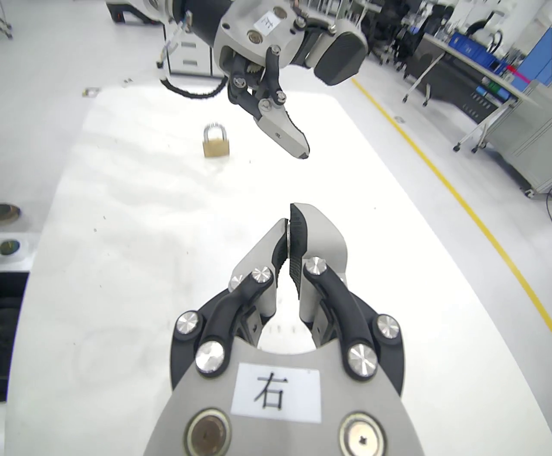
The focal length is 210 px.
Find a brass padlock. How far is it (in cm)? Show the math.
Position in the image: (213, 147)
Opposite edges: (204, 140), (226, 139)
Size in pixels = √((226 − 204)² + (140 − 139)²) = 22 px
Actual size ≈ 4.0 cm
Depth = focal length × actual size / size in pixels = 210 × 4.0 / 22 = 38.2 cm
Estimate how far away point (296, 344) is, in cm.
22.4
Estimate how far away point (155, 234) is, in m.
0.274
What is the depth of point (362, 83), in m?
2.858
